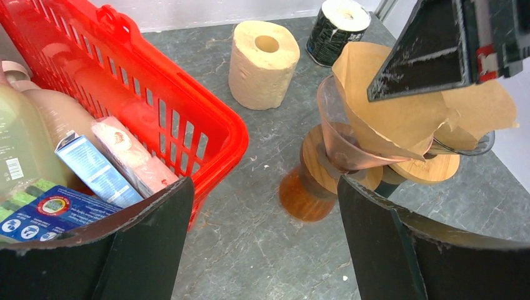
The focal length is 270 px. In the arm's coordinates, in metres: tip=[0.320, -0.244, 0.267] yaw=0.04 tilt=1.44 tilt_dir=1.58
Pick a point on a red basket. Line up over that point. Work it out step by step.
Red basket: at (92, 60)
Spot straight below the gripper: (229, 264)
Gap right in the image ≈ -0.153 m
Gap up in the image ≈ 0.142 m
Image right, in the arm's axes = (cos(yaw), sin(yaw)) = (cos(0.04), sin(0.04)) = (0.999, 0.040)
Image up, in the arm's axes = (-sin(yaw), cos(yaw)) = (-0.040, 0.999)
Move = gap right * image right + gap up * image up = -0.153 * (0.999, 0.040) + 0.142 * (-0.040, 0.999) = (-0.159, 0.136) m
Goal = tip + move = (0.320, -0.244) + (-0.159, 0.136) = (0.161, -0.108) m
Length of the move = sqrt((-0.159)^2 + 0.136^2) = 0.209 m
Already lined up (within 0.02 m)? 0.209 >= 0.02, so no
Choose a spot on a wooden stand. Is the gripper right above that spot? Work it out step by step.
Wooden stand: at (308, 185)
Spot straight below the gripper: (229, 264)
Gap right in the image ≈ 0.081 m
Gap up in the image ≈ 0.073 m
Image right, in the arm's axes = (cos(yaw), sin(yaw)) = (cos(0.04), sin(0.04)) = (0.999, 0.040)
Image up, in the arm's axes = (-sin(yaw), cos(yaw)) = (-0.040, 0.999)
Move = gap right * image right + gap up * image up = 0.081 * (0.999, 0.040) + 0.073 * (-0.040, 0.999) = (0.078, 0.076) m
Goal = tip + move = (0.320, -0.244) + (0.078, 0.076) = (0.398, -0.168) m
Length of the move = sqrt(0.078^2 + 0.076^2) = 0.109 m
Lined up (within 0.02 m)? 0.109 >= 0.02, so no
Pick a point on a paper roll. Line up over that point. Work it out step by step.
Paper roll: at (265, 50)
Spot straight below the gripper: (229, 264)
Gap right in the image ≈ 0.030 m
Gap up in the image ≈ 0.321 m
Image right, in the arm's axes = (cos(yaw), sin(yaw)) = (cos(0.04), sin(0.04)) = (0.999, 0.040)
Image up, in the arm's axes = (-sin(yaw), cos(yaw)) = (-0.040, 0.999)
Move = gap right * image right + gap up * image up = 0.030 * (0.999, 0.040) + 0.321 * (-0.040, 0.999) = (0.017, 0.322) m
Goal = tip + move = (0.320, -0.244) + (0.017, 0.322) = (0.337, 0.078) m
Length of the move = sqrt(0.017^2 + 0.322^2) = 0.322 m
Already lined up (within 0.02 m)? 0.322 >= 0.02, so no
